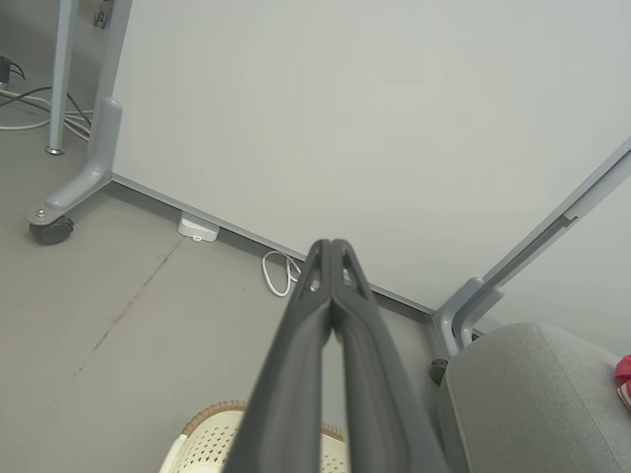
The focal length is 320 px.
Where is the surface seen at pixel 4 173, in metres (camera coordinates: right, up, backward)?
(-0.669, 0.137, -0.710)

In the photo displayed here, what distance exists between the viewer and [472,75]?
22.55 inches

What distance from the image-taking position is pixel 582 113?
590mm

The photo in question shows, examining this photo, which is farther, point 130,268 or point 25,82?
point 25,82

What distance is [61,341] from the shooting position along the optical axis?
52.6 cm

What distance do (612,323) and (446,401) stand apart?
699 mm

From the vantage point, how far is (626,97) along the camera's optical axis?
0.563 metres

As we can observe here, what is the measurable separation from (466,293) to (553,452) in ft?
1.592

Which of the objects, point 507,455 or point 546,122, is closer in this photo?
point 507,455

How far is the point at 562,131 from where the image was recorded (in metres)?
0.613

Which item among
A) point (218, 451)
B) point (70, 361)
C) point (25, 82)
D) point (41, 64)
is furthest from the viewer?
point (41, 64)

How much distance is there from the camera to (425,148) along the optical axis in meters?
0.660

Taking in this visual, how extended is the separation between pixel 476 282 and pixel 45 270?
0.966m

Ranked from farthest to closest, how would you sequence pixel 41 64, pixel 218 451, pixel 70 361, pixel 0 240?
pixel 41 64, pixel 0 240, pixel 70 361, pixel 218 451

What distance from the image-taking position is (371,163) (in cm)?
68.9

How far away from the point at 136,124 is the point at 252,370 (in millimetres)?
555

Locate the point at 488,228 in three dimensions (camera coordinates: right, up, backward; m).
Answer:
(0.428, 0.018, -0.761)

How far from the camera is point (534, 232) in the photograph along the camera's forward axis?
758mm

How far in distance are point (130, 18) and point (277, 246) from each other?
54.0cm

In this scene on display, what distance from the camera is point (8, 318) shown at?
1.694ft

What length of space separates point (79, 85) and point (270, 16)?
984 mm

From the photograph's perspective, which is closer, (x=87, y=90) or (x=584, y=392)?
(x=584, y=392)

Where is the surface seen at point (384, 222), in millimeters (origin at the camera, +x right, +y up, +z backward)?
(169, 34, -771)
